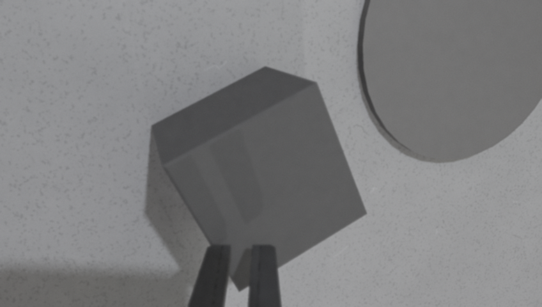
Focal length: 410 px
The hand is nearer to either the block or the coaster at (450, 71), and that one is the block.
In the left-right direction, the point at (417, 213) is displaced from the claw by 7.5 cm right.
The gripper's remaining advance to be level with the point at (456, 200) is 7.8 cm.
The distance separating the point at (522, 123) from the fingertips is 15.4 cm.
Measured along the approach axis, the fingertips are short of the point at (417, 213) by 7.0 cm.
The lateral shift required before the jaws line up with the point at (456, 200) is 9.6 cm right.
